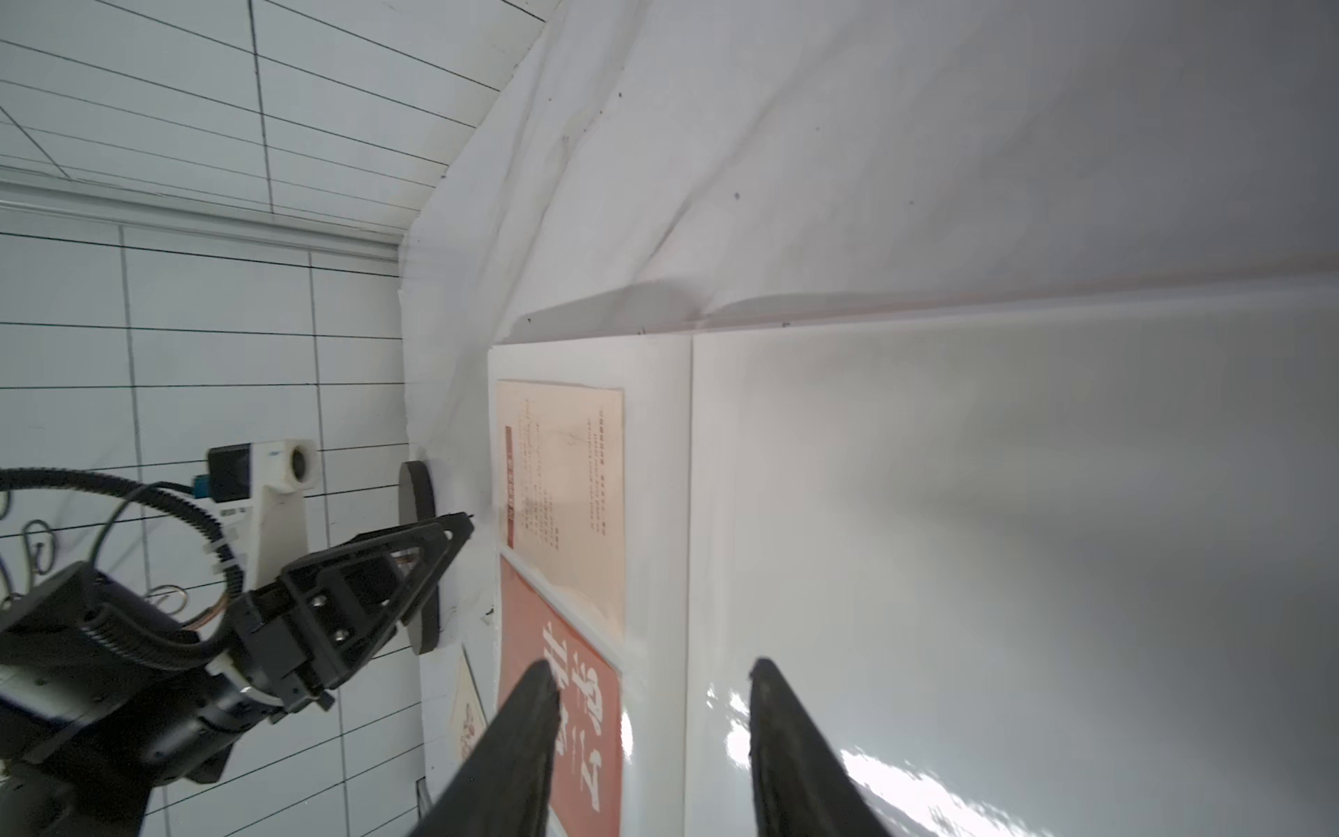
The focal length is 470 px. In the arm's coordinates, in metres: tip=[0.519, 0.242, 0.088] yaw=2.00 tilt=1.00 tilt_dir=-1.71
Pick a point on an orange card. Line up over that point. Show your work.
Orange card: pixel (537, 632)
Where the gripper would land: (827, 611)
Offset right in the image ≈ -0.169 m
Offset up in the image ≈ -0.060 m
Image right, in the arm's axes = (cos(yaw), sin(yaw)) = (cos(2.00), sin(2.00)) = (-0.416, 0.909)
Image up, in the arm's axes = (-sin(yaw), cos(yaw)) = (-0.909, -0.416)
Move = offset right · image right + offset up · image up = -0.169 · (-0.416, 0.909) + (-0.060) · (-0.909, -0.416) = (0.125, -0.129) m
Goal = tip + move = (0.519, 0.242) + (0.125, -0.129) = (0.644, 0.113) m
Length of the move = √(0.125² + (-0.129)²) = 0.180 m
Lined up to begin with (within 0.02 m)? 0.180 ≥ 0.02, so no
